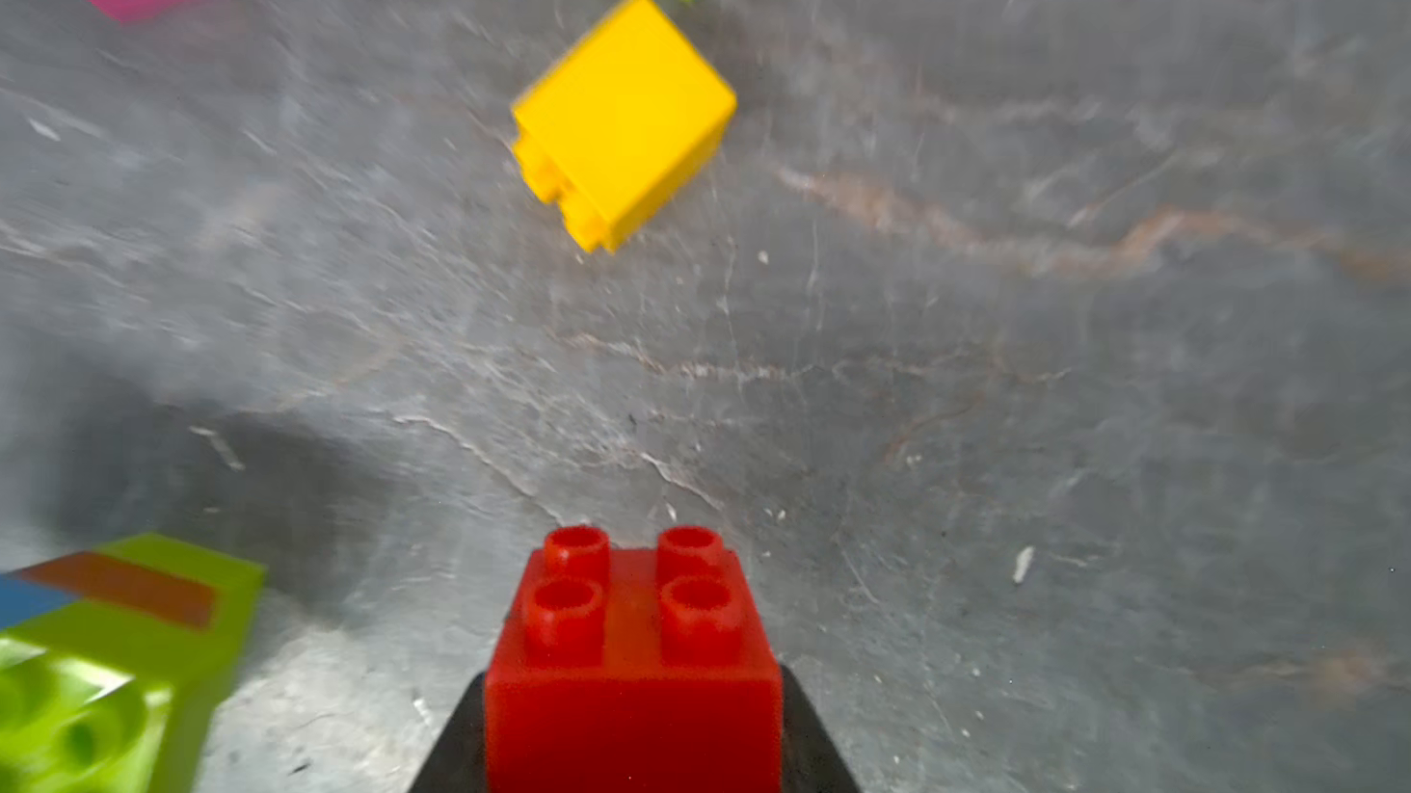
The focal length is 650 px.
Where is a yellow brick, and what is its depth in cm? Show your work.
Location: (624, 118)
Edges: (541, 199), (695, 52)
Span in pixels = sqrt((695 - 541)^2 + (199 - 52)^2) = 213 px
Physical span ≈ 4.7 cm
Depth = focal length * physical span / span in pixels = 650 * 4.7 / 213 = 14.3 cm
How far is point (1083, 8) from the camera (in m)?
0.179
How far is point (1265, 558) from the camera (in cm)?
16.7
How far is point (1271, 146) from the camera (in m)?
0.176
